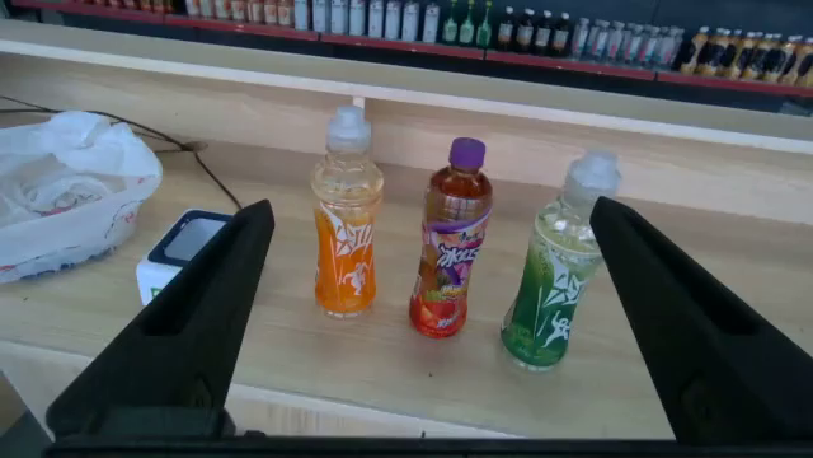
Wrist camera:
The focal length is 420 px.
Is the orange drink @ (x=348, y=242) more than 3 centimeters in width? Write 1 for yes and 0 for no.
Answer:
1
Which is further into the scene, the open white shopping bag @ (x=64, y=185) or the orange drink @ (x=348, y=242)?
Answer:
The open white shopping bag
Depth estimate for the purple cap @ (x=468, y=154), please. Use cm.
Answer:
Around 27.5 centimeters
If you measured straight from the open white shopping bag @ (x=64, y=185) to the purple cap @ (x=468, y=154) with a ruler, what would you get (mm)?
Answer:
Around 610 millimeters
